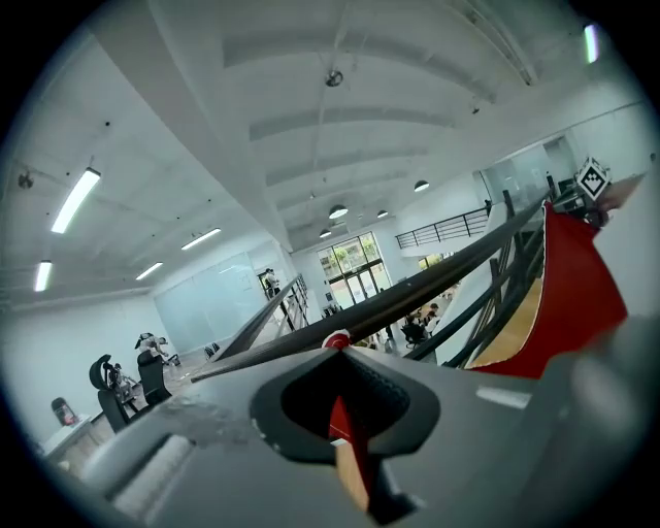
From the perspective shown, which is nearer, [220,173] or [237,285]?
[220,173]

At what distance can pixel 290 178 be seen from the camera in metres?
3.884

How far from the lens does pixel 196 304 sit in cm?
409.1

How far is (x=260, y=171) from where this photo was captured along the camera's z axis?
10.183ft

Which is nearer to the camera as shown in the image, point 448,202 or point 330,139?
point 330,139

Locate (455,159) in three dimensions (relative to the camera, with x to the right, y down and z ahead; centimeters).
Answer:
(404.8, -371.8, 389.9)

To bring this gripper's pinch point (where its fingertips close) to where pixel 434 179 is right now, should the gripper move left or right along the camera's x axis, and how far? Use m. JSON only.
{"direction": "right", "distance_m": 3.872}

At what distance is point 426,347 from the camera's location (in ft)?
1.442

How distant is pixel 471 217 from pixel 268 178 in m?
6.631

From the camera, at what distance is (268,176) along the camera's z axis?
11.279 ft

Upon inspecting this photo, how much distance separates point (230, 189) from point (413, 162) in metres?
6.332

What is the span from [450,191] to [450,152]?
60.67 inches

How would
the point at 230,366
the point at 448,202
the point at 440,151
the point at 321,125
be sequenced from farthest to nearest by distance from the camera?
the point at 448,202 → the point at 440,151 → the point at 321,125 → the point at 230,366

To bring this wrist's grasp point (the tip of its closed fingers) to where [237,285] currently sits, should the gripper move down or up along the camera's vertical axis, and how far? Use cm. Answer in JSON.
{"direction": "down", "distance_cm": 49.7}

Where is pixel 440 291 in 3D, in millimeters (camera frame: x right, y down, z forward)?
(313, 70, 416)

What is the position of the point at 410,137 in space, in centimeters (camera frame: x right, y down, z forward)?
(219.9, -386.1, 355.0)

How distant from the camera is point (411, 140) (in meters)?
3.700

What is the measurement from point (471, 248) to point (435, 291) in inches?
10.31

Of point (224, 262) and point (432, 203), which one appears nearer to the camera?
point (224, 262)

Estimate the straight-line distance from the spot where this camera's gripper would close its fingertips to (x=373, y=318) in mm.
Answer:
277

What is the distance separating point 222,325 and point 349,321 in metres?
5.685

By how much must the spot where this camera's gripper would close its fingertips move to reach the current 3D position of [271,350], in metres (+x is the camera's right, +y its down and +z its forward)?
(-0.159, 0.139, 0.216)

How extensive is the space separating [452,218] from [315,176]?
5182mm

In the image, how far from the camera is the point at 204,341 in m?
4.023

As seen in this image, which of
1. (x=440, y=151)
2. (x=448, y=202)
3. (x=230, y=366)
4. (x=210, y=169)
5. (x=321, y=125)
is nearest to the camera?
(x=230, y=366)

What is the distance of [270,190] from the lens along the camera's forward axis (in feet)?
13.045

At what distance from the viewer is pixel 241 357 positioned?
327 millimetres
